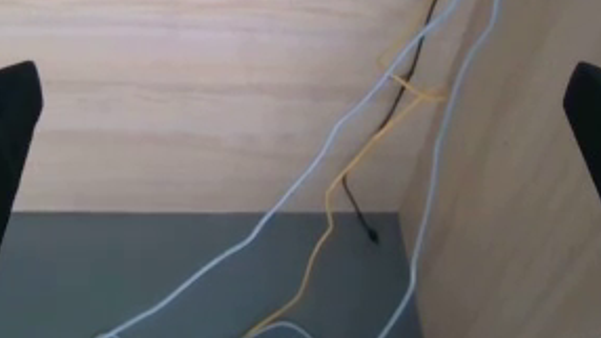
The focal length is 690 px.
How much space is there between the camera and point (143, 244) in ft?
4.080

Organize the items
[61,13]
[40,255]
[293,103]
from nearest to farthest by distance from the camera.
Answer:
1. [61,13]
2. [293,103]
3. [40,255]

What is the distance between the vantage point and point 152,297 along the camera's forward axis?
1.194m

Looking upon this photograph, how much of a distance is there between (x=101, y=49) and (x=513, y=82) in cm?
55.7

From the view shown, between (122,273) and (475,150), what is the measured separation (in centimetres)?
62.2

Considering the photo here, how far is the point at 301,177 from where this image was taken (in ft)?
4.053

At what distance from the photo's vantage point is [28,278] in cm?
118.9

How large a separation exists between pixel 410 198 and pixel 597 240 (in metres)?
0.555

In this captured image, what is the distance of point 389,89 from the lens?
1.080 m

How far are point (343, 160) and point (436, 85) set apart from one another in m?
0.220

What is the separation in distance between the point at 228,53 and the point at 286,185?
1.058ft

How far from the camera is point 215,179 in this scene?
1.227m

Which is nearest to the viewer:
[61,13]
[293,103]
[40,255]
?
[61,13]

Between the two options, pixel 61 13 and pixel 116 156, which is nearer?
pixel 61 13

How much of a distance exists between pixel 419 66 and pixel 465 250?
0.890 ft

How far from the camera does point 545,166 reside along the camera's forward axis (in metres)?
0.808

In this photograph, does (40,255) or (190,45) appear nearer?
(190,45)

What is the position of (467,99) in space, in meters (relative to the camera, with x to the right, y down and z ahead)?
(0.235, -0.097, 1.004)

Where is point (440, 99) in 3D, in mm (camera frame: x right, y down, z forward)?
(214, -105, 1089)

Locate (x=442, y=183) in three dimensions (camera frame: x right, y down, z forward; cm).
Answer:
(22.0, 2.3, 111.5)

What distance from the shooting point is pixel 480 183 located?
0.979 m

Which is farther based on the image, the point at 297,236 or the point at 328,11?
the point at 297,236

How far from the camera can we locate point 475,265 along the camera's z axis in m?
0.993
